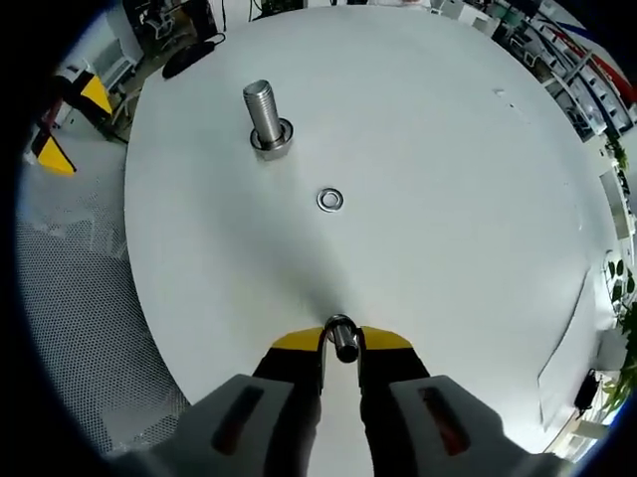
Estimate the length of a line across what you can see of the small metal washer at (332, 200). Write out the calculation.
True size: about 2.0 cm
Edge pixels: (317, 200), (343, 200)
Size in the image = 343 - 317 = 26 px
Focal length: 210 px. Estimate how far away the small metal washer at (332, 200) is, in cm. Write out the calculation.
Depth = focal length * true size / size in the image = 210 * 2.0 / 26 = 16.2 cm
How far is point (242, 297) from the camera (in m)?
0.137
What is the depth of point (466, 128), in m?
0.187
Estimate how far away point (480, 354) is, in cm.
13.3
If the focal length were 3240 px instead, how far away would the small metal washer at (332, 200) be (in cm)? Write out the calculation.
Depth = focal length * true size / size in the image = 3240 * 2.0 / 26 = 249.2 cm
